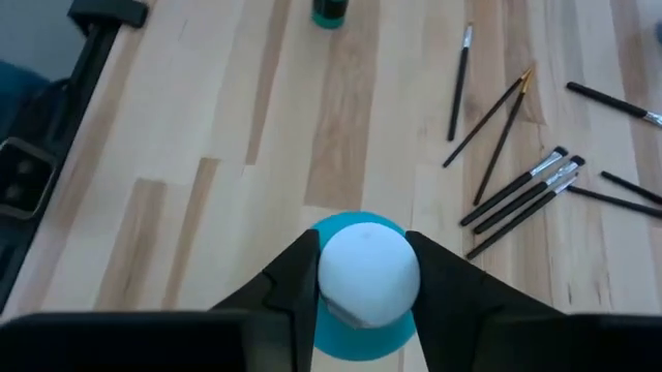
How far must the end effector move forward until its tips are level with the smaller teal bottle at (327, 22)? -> 256 mm
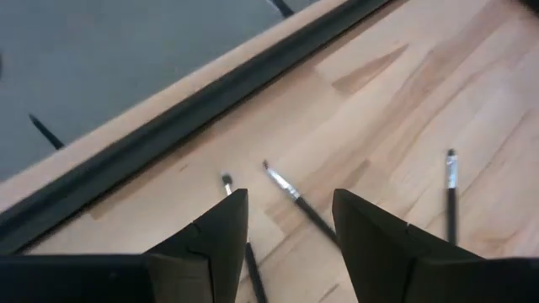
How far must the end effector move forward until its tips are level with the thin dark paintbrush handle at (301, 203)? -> 73 mm
